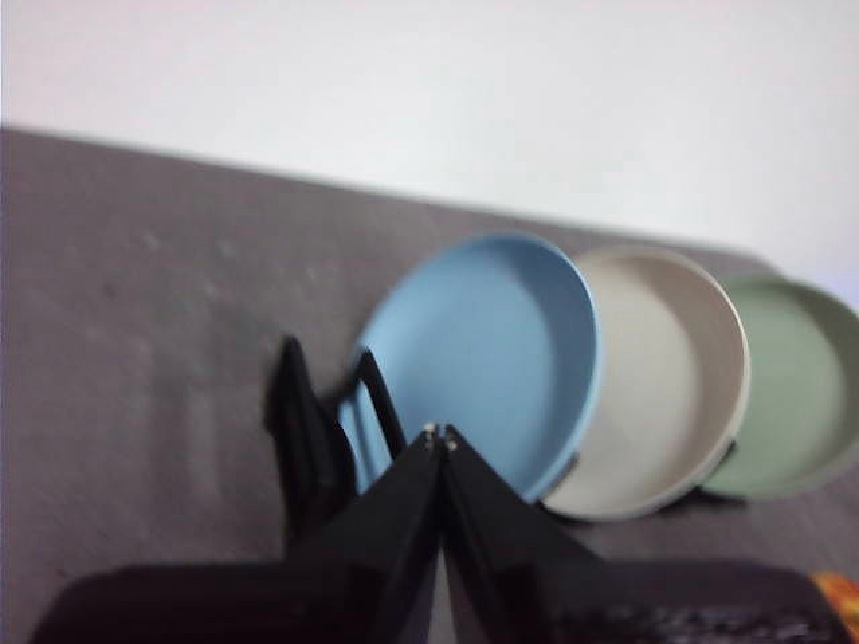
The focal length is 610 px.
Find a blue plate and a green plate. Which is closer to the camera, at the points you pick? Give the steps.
Blue plate: pixel (485, 341), depth: about 40.7 cm
Green plate: pixel (797, 439), depth: about 48.2 cm
Compare the depths: 40.7 < 48.2
Answer: blue plate
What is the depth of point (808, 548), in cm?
51.8
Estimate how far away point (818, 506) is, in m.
0.568
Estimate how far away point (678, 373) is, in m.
0.418
